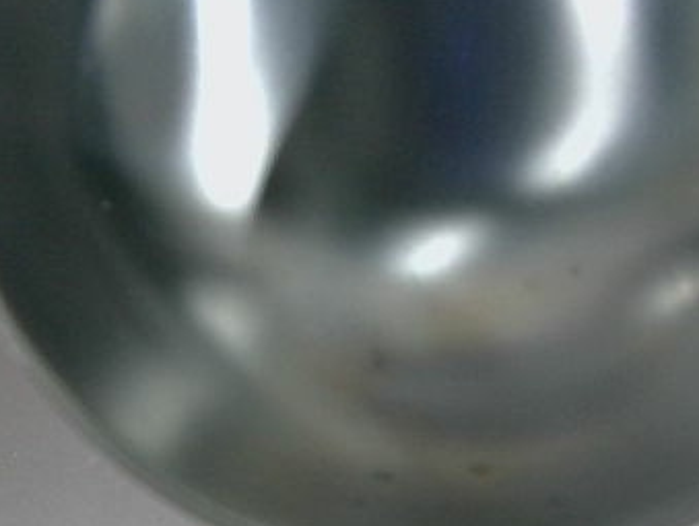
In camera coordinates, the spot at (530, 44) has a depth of 156 millimeters.
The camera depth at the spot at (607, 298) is 142 millimeters.
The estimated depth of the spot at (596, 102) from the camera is 154 millimeters.
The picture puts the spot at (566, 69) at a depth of 155 millimeters.
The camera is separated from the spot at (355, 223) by 148 millimeters.
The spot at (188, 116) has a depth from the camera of 159 millimeters.
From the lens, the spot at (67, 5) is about 169 millimeters away.
